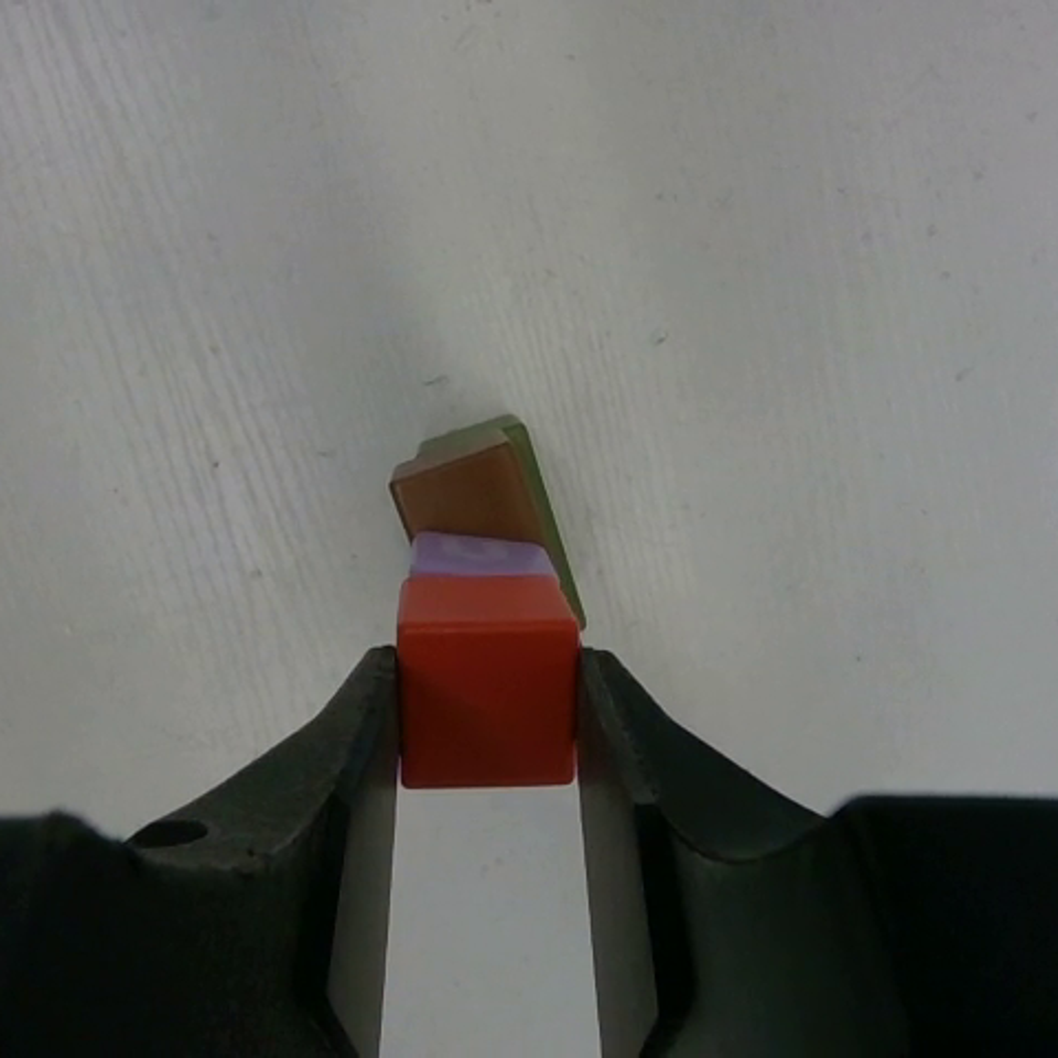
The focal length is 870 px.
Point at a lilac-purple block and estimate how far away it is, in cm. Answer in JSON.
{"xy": [481, 556], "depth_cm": 17.9}
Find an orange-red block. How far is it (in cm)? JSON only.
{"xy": [486, 699], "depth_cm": 14.2}
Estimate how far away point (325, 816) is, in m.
0.08
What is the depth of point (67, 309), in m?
0.24
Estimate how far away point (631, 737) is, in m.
0.10
